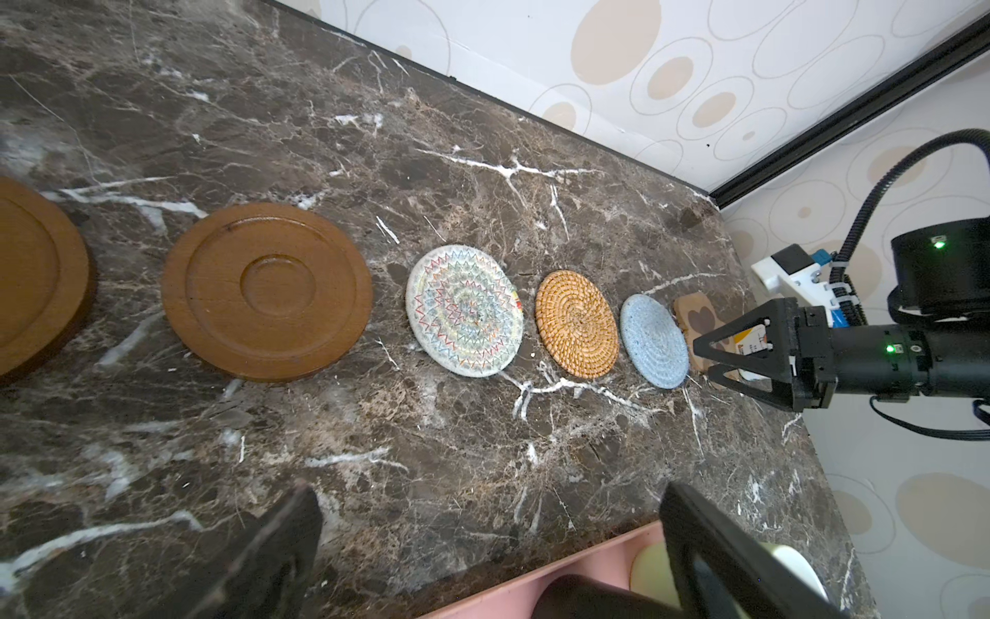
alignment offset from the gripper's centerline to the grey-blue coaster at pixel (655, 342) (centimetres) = right: 19, then down: 12
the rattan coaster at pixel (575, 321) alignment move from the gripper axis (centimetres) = right: 9, then down: 8
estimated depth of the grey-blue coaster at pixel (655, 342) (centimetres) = 40
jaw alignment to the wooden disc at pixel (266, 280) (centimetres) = left: 14, then up: 1
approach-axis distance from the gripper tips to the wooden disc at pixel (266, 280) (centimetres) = 14
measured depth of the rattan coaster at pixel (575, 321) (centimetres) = 35
